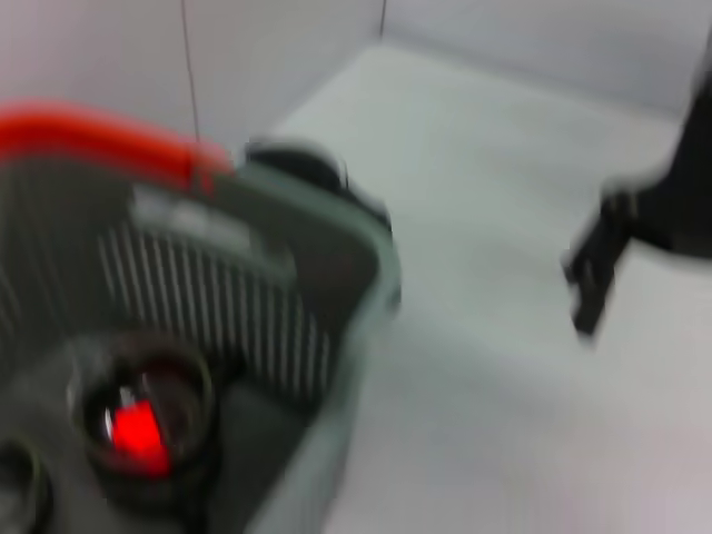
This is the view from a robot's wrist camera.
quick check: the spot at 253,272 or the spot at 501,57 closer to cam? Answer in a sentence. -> The nearer one is the spot at 253,272.
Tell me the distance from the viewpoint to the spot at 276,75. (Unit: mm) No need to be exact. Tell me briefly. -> 673 mm.
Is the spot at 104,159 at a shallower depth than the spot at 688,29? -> yes
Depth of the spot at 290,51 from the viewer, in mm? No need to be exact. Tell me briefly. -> Close to 683 mm.
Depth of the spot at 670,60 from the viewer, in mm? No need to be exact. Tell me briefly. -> 752 mm.
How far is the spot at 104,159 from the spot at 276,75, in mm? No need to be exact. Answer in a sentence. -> It comes to 326 mm.
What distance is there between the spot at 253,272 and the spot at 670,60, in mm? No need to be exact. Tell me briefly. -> 590 mm or so.
